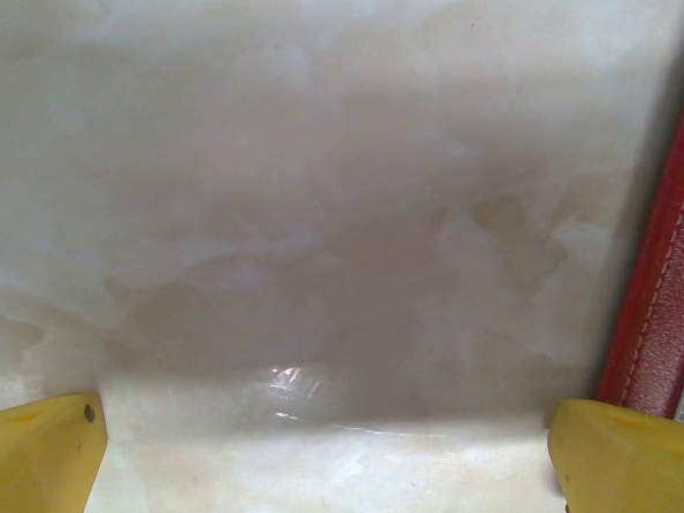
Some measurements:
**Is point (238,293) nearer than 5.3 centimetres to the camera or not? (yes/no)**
No.

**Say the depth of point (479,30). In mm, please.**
75 millimetres.

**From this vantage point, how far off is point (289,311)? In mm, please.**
88 millimetres.

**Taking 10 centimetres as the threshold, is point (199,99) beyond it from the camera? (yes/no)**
No.

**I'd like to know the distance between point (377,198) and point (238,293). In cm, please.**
3.2 centimetres.

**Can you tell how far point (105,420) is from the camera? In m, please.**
0.092 metres.

